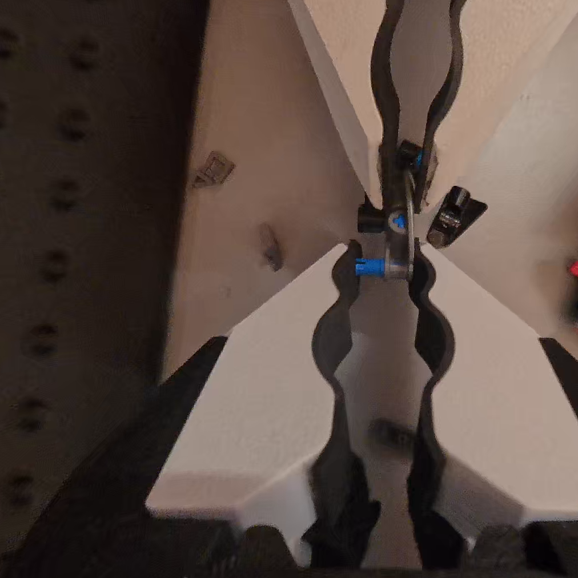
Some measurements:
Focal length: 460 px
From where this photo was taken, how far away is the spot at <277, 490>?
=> 6.7 cm
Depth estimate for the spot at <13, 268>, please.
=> 15.6 cm
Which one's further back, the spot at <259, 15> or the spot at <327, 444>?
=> the spot at <259, 15>
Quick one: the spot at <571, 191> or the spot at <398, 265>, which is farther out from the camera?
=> the spot at <571, 191>
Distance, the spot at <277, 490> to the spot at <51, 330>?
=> 11.0 cm
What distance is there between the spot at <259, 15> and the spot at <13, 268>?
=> 11.6 cm
